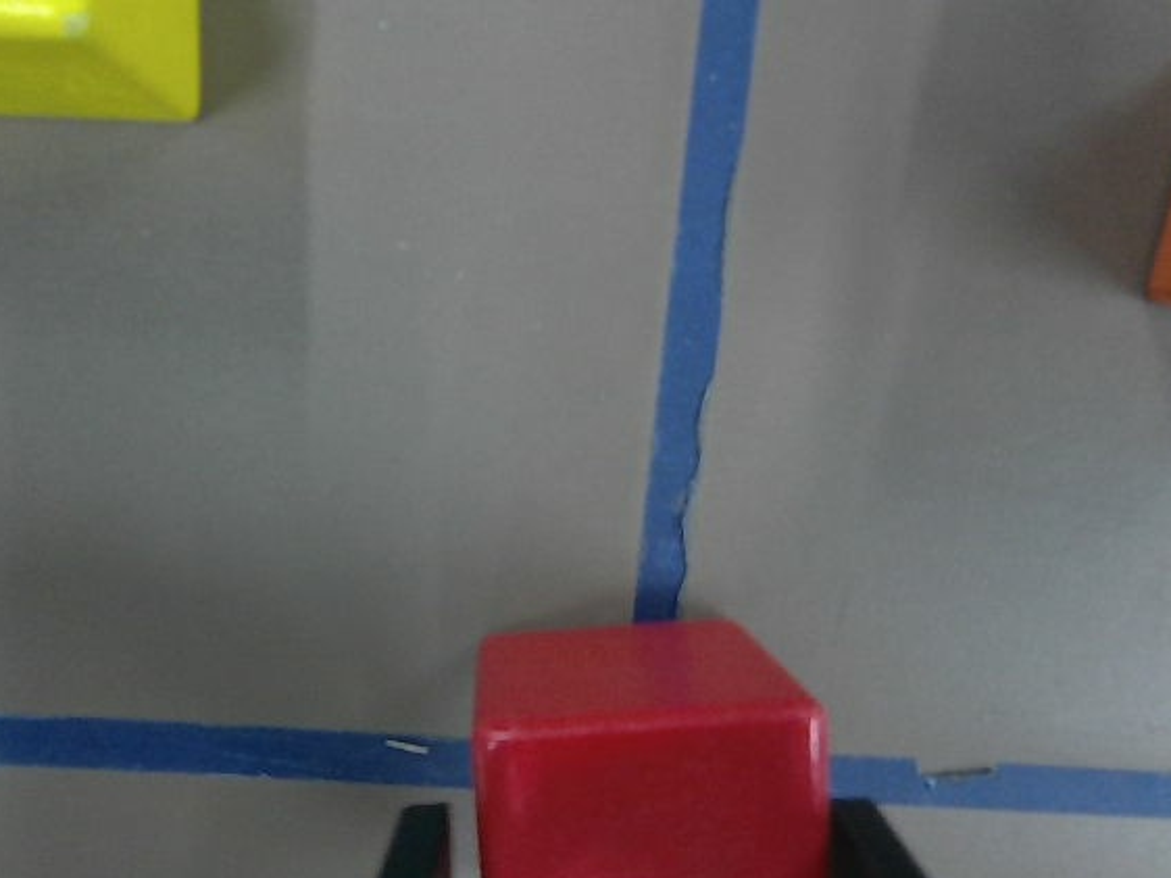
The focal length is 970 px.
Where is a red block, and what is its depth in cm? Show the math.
Pixel: (653, 755)
Opposite edges: (480, 811), (826, 811)
Apparent span = 826 − 480 = 346 px
Actual span ≈ 4.9 cm
Depth = focal length × actual span ÷ apparent span = 970 × 4.9 ÷ 346 = 13.7 cm
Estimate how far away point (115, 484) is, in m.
0.170
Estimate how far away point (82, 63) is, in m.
0.125
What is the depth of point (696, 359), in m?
0.174
